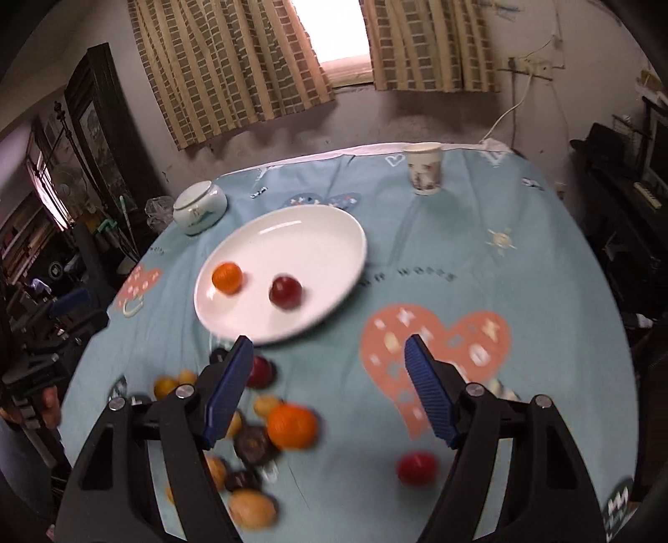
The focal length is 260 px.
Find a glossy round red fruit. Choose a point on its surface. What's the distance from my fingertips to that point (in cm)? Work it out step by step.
Where the fingertips would meet: pixel (332, 343), depth ≈ 12.9 cm
Glossy round red fruit: pixel (286, 291), depth ≈ 29.0 cm
Ahead = object depth - fingertip depth = 29.0 - 12.9 = 16.1 cm
Right of the fingertips ≈ -5.1 cm
Down from the fingertips ≈ -1.6 cm
Distance = √(ahead² + right² + down²) = √(16.1² + (-5.1)² + (-1.6)²) = 17.0 cm
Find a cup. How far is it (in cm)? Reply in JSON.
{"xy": [423, 157], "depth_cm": 36.4}
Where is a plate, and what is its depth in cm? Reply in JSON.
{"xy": [314, 244], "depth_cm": 38.7}
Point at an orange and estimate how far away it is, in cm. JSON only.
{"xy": [291, 425], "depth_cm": 18.9}
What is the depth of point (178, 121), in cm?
100.4
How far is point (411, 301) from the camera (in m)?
0.278
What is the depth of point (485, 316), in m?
0.234
